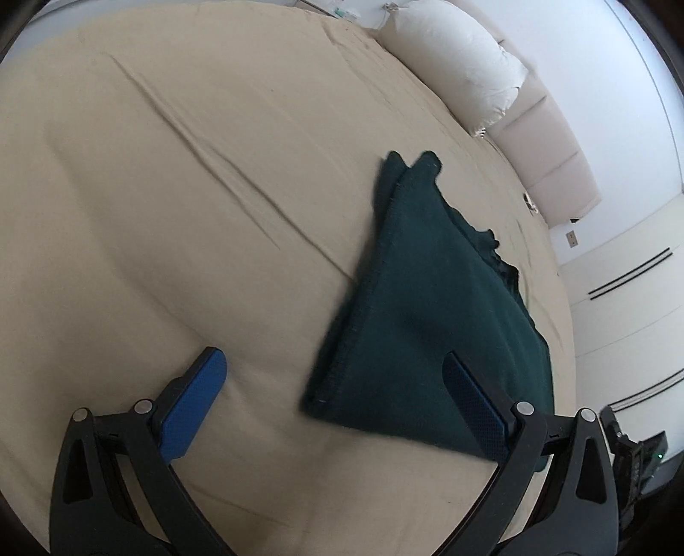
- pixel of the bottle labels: Not in the image.
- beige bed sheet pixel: <180, 205>
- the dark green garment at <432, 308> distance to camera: 0.192 m.
